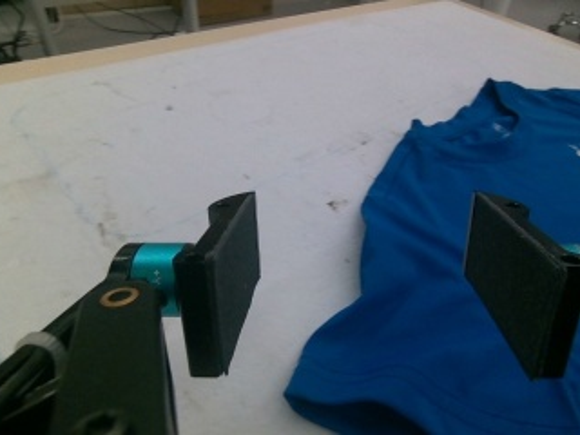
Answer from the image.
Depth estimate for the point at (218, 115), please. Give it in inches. Roughly 12.1 in.
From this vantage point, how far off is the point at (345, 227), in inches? Approximately 8.9 in.
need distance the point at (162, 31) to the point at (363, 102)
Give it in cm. They're about 195.8 cm apart.
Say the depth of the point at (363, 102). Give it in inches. Somewhere near 13.4 in.
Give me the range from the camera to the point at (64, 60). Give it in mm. 353 mm, roughly.
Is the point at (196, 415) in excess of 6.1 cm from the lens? Yes.
